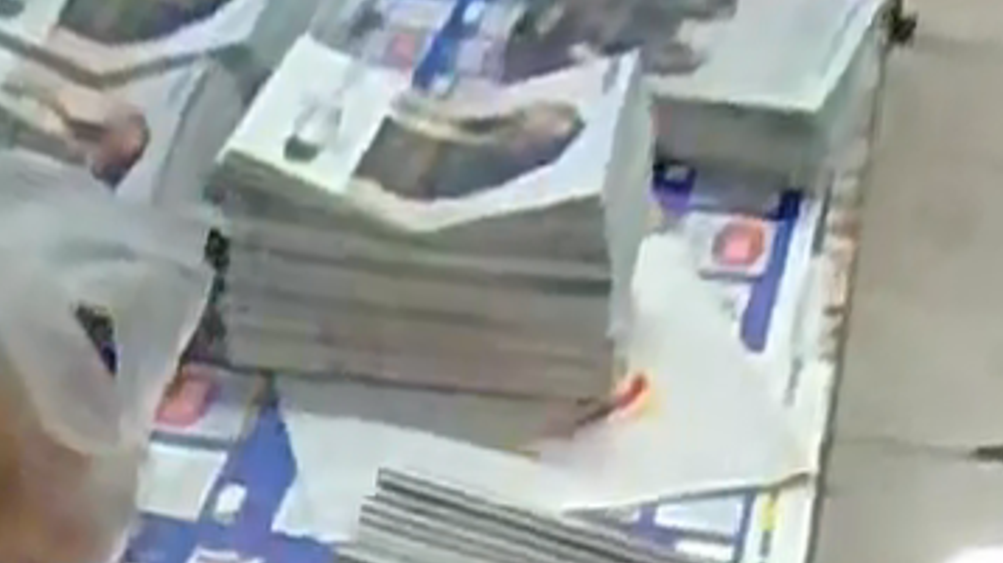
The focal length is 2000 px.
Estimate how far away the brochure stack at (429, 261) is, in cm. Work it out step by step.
Endpoints: (207, 198), (652, 198)
Physical size: about 20.5 cm
Apparent size = 652 - 207 = 445 px
Distance = focal length * physical size / apparent size = 2000 * 20.5 / 445 = 92.1 cm
